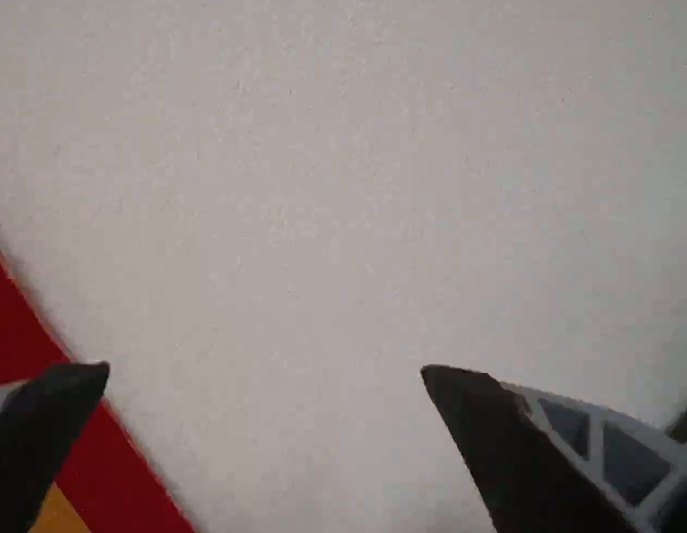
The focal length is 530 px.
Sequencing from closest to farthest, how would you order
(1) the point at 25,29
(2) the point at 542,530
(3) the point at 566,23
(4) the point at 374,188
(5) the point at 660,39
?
(2) the point at 542,530 → (1) the point at 25,29 → (4) the point at 374,188 → (3) the point at 566,23 → (5) the point at 660,39

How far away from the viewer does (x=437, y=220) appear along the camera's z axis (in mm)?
337

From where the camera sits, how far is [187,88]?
257 millimetres

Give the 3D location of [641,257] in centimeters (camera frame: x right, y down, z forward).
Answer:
(24.1, -0.6, 43.4)

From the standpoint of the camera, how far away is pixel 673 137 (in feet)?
1.464

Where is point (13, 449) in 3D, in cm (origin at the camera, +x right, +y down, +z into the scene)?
(-5.3, 3.1, 7.8)

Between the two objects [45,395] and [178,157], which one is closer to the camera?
[45,395]

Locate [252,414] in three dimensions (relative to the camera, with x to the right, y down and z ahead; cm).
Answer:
(-4.8, 8.3, 29.1)

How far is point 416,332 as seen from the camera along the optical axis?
0.337m

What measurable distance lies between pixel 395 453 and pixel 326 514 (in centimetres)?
5.7

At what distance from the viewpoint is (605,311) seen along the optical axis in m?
0.417

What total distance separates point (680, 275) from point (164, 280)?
434mm

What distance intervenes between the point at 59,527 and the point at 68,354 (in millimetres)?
89

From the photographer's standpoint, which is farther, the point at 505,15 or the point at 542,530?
the point at 505,15

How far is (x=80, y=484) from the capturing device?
0.798 feet

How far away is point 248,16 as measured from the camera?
10.59 inches

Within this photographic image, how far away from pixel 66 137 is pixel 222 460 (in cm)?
18.9

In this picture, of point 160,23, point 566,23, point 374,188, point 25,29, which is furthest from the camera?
point 566,23

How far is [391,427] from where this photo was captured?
1.098ft

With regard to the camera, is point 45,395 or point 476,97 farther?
point 476,97

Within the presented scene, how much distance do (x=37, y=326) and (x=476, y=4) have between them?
32.4 cm

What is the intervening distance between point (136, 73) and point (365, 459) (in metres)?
0.258

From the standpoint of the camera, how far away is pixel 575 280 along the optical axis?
0.399 meters
